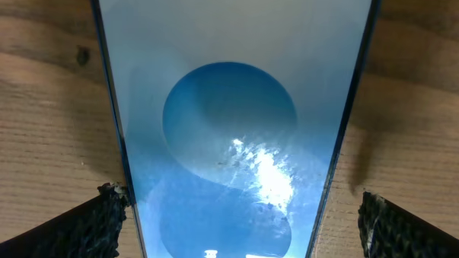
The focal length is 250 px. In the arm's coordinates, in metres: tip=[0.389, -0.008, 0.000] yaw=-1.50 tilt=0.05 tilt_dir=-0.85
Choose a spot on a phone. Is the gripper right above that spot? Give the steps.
Phone: pixel (234, 57)
Where the gripper would land: (242, 202)
Gap right in the image ≈ -0.003 m
Gap up in the image ≈ 0.057 m
Image right, in the arm's axes = (cos(yaw), sin(yaw)) = (cos(-1.50), sin(-1.50)) = (0.071, -0.997)
Image up, in the arm's axes = (-sin(yaw), cos(yaw)) = (0.997, 0.071)
Move = gap right × image right + gap up × image up = -0.003 × (0.071, -0.997) + 0.057 × (0.997, 0.071) = (0.057, 0.007) m
Goal = tip + move = (0.389, -0.008) + (0.057, 0.007) = (0.446, -0.001) m
Distance to move = √(0.057² + 0.007²) = 0.057 m
Lined up (within 0.02 m)? 0.057 ≥ 0.02, so no
